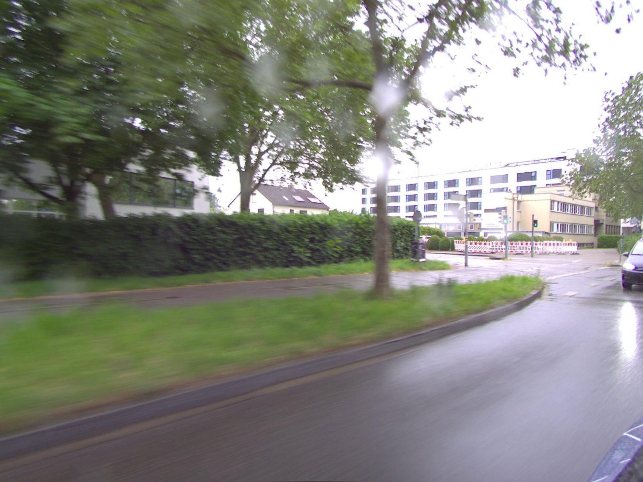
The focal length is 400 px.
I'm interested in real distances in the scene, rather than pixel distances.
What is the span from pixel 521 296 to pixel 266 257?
32.7 feet

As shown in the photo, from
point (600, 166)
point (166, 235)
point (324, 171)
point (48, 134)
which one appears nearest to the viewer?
point (48, 134)

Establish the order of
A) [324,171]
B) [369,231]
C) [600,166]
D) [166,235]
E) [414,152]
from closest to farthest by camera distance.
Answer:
1. [414,152]
2. [166,235]
3. [369,231]
4. [324,171]
5. [600,166]

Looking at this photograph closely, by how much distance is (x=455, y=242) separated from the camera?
3841 cm

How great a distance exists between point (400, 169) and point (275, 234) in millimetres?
6627

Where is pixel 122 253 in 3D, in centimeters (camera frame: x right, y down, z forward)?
(-668, 39, 1331)

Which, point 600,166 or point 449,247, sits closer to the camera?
point 449,247

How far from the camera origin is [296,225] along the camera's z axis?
1769 centimetres

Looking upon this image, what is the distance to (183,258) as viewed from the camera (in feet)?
47.2

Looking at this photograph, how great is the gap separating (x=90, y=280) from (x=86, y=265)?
7.76ft

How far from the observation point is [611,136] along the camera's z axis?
138 feet

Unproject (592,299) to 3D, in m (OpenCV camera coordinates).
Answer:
(6.99, 1.46, 10.42)

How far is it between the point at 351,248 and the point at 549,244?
2385cm

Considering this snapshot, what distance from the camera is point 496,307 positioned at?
8.25m

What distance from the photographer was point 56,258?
479 inches

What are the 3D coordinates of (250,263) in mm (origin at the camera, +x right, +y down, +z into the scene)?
(-2894, 884, 16096)

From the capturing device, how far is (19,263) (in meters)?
11.7

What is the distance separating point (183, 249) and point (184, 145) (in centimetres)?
448

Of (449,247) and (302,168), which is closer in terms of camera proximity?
(302,168)

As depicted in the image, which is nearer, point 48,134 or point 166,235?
point 48,134

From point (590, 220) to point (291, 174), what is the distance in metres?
57.1

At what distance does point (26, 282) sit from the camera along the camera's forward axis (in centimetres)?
969

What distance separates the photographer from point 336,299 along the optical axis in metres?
7.93
